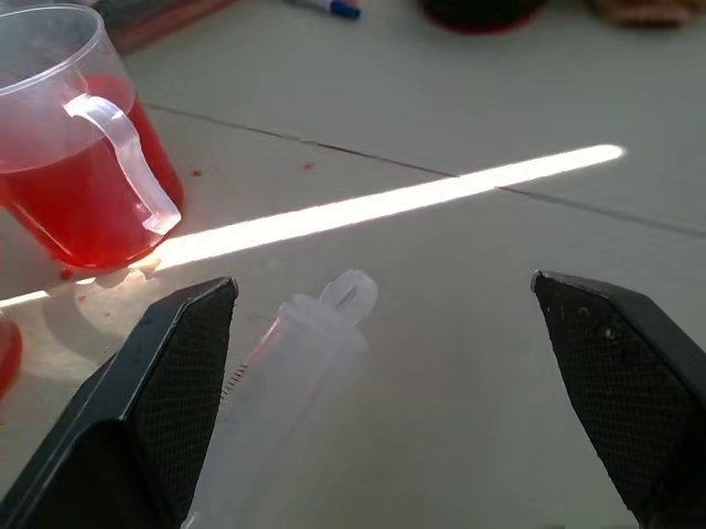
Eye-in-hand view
pixel (535, 207) observed depth ... 24.7 centimetres.
estimated 3D distance, pixel (99, 370) to pixel (99, 117) ... 17.3 centimetres.
pixel (33, 116) distance to camera ... 18.1 centimetres.
point-to-point distance pixel (33, 116)–pixel (159, 465) ... 18.5 centimetres.
estimated depth of pixel (656, 366) ... 6.1 centimetres.
Euclidean pixel (656, 366)–pixel (635, 465) ... 1.8 centimetres.
distance camera to pixel (99, 370) ... 6.2 centimetres.
